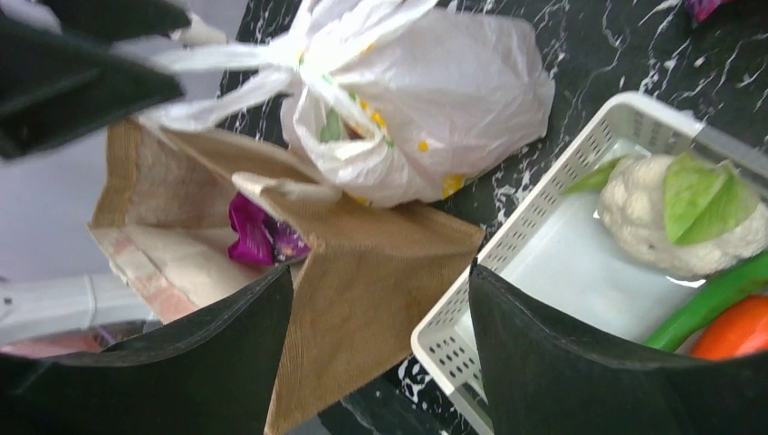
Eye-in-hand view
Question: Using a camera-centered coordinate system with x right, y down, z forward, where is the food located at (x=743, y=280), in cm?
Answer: (24.7, 4.1, 26.7)

